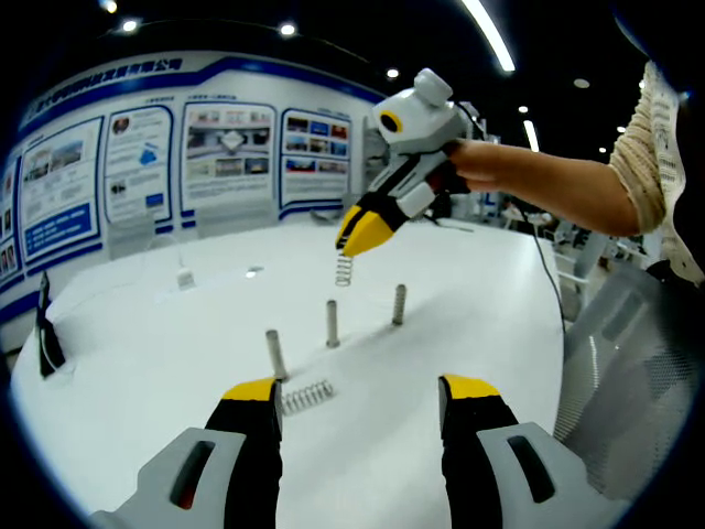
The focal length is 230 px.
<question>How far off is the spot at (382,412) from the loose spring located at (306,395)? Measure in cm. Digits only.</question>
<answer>7.1</answer>
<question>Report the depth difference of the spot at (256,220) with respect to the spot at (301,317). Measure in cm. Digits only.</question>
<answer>72.9</answer>
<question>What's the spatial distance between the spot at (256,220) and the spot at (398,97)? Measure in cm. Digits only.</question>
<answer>103.6</answer>
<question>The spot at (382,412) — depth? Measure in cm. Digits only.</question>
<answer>17.7</answer>
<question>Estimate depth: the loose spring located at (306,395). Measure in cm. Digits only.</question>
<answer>19.0</answer>
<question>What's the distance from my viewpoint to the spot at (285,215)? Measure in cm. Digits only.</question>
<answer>228.8</answer>
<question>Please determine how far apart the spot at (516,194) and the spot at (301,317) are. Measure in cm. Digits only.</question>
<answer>33.0</answer>
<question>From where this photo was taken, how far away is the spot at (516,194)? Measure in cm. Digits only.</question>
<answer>22.0</answer>
